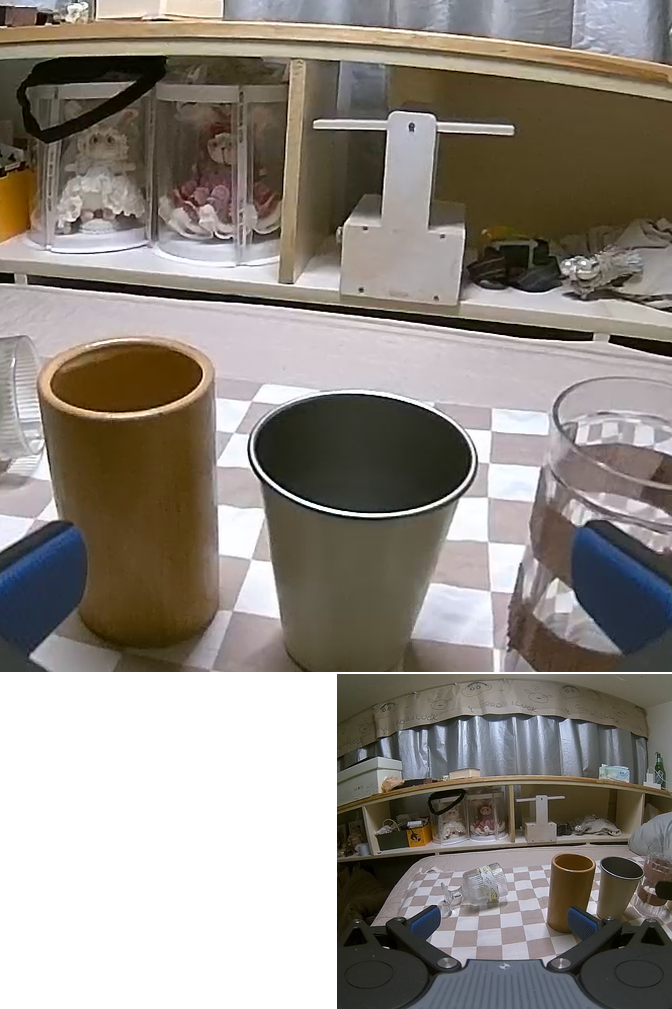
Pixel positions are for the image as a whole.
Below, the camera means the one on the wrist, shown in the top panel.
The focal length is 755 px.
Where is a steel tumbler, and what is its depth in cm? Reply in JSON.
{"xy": [362, 535], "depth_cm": 24.6}
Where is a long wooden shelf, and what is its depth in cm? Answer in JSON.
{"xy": [320, 44], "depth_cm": 73.0}
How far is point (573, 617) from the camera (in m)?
0.25
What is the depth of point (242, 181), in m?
0.87
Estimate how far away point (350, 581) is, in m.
0.26
